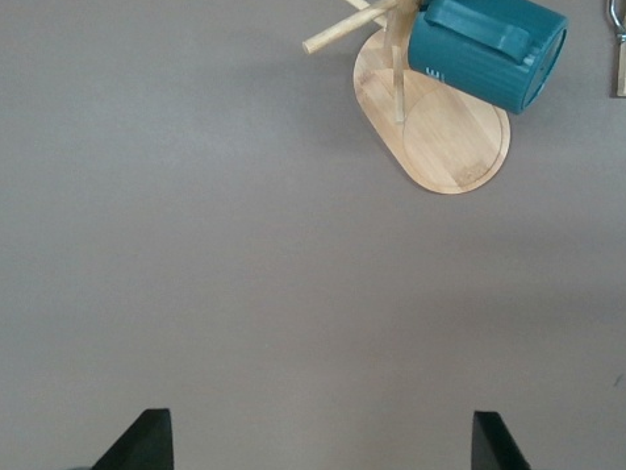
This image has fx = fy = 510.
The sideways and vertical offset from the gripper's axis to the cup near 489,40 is 0.10 meters right and 0.19 meters up.
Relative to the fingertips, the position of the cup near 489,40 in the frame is higher.
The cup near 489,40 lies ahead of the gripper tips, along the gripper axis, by 0.20 meters.
